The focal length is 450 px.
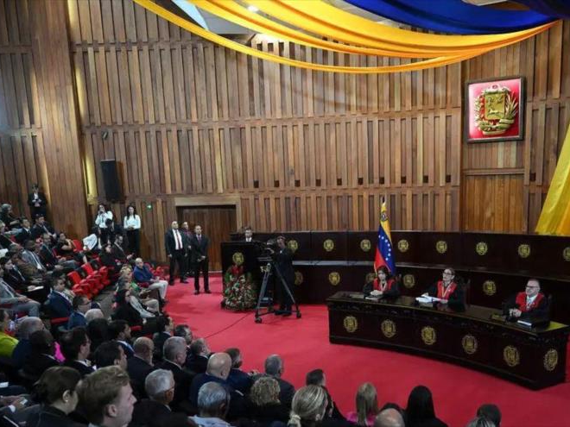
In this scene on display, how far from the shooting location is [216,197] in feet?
36.9

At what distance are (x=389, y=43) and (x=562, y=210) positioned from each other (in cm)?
383

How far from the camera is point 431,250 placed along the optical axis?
25.7ft

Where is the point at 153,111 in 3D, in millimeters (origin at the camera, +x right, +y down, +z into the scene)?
(-3222, -2490, 11032)

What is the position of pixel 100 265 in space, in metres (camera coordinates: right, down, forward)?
(-3.59, 1.01, 8.76)

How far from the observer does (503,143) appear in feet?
30.3

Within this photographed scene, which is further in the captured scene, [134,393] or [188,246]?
[188,246]

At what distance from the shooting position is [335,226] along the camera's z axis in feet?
35.8

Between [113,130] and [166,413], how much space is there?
33.2 ft

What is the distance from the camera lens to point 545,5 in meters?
5.24

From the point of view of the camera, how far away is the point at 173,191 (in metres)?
11.3

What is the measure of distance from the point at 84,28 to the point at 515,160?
395 inches

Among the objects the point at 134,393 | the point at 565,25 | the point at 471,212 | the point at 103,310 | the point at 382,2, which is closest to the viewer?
the point at 134,393

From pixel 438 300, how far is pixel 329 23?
3729 millimetres

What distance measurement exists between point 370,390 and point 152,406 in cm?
132

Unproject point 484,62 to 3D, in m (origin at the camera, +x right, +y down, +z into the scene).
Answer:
(4.05, -3.06, 9.32)

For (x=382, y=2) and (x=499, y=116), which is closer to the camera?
(x=382, y=2)

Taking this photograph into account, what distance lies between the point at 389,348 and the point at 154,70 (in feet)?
27.7

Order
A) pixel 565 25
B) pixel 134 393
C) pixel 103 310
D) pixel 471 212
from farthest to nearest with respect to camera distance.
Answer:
pixel 471 212
pixel 565 25
pixel 103 310
pixel 134 393

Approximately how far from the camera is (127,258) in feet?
30.7

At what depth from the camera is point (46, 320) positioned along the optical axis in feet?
18.1

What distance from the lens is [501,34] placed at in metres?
6.96

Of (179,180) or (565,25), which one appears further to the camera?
(179,180)
